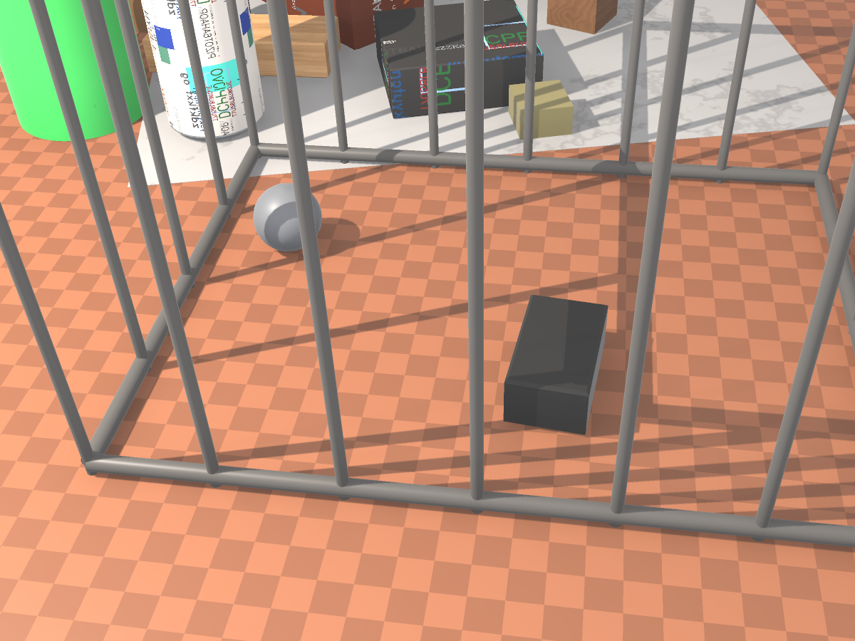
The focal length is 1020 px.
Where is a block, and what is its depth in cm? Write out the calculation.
Position in the image: (556, 365)
Endpoints: (512, 354), (597, 371)
Size in the image = sqrt((597 - 512)^2 + (371 - 354)^2) = 87 px
Real size ≈ 3.2 cm
Distance from the camera = focal length * real size / size in the image = 1020 * 3.2 / 87 = 37.5 cm
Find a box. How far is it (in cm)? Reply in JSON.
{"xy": [410, 56], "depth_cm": 55.4}
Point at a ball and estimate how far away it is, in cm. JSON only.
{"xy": [281, 218], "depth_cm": 45.2}
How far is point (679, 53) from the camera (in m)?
0.234
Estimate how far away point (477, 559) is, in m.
0.340
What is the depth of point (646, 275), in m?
0.277
